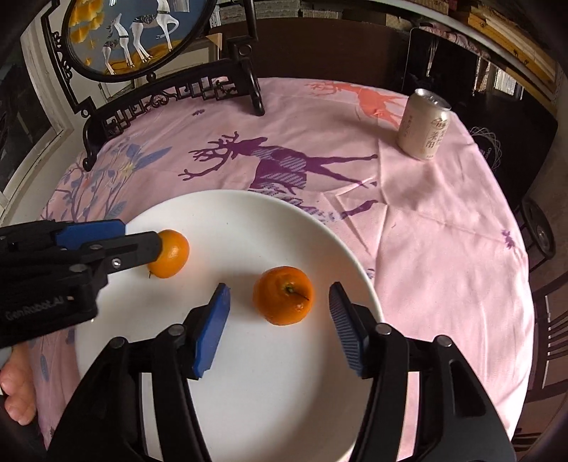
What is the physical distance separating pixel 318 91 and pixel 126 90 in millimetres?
1355

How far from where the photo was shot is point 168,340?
0.218 ft

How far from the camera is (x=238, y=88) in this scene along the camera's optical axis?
1.122 feet

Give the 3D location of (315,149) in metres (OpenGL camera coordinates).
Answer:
(0.043, 0.104, -0.259)

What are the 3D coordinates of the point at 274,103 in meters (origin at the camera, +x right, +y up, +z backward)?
(-0.011, 0.229, -0.342)

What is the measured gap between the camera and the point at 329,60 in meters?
0.710

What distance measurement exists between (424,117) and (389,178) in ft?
0.324

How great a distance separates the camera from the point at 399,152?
0.255 meters

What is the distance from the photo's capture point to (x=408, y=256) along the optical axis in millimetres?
175

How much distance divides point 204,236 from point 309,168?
0.443ft

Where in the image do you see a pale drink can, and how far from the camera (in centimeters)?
(424, 124), 20.6 centimeters

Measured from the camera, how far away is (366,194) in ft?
0.698

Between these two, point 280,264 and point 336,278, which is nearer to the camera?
point 336,278

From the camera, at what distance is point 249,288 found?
16.7 cm

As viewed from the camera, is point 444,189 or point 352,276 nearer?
point 352,276

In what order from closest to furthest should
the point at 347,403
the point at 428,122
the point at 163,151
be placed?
the point at 347,403, the point at 428,122, the point at 163,151

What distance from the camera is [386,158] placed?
247 mm

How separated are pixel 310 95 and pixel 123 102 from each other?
371 millimetres
